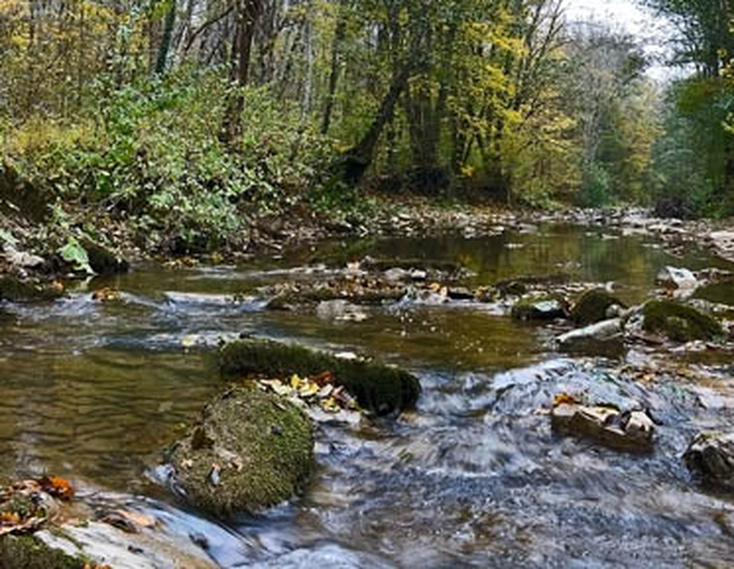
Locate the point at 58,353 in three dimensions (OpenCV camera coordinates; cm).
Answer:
(-203, 45, 628)

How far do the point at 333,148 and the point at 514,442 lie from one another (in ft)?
51.7

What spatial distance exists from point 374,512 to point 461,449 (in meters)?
0.93

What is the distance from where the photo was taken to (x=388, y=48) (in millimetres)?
22427

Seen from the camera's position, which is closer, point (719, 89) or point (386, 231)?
point (386, 231)

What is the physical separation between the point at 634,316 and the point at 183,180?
7.64 m

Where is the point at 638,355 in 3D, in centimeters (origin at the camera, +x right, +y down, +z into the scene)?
(219, 57, 684)

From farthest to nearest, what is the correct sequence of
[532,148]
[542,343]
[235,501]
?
1. [532,148]
2. [542,343]
3. [235,501]

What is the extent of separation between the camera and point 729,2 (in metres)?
23.7

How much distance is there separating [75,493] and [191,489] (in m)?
0.44

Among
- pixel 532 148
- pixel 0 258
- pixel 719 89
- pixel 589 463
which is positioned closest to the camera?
pixel 589 463

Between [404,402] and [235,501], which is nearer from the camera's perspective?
[235,501]

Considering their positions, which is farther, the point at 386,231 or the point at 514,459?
the point at 386,231

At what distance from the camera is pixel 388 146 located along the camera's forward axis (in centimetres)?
2701

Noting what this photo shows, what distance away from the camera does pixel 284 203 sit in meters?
16.5

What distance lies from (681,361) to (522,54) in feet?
92.3

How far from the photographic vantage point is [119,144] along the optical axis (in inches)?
476

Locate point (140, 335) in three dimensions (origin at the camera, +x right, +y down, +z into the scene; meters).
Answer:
(-1.69, 0.38, 7.07)

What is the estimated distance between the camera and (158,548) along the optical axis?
3064mm

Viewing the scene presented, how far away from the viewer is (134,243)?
11.9 meters

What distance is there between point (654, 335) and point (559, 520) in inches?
153

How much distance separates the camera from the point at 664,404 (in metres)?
5.40

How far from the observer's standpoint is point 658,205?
32857 millimetres
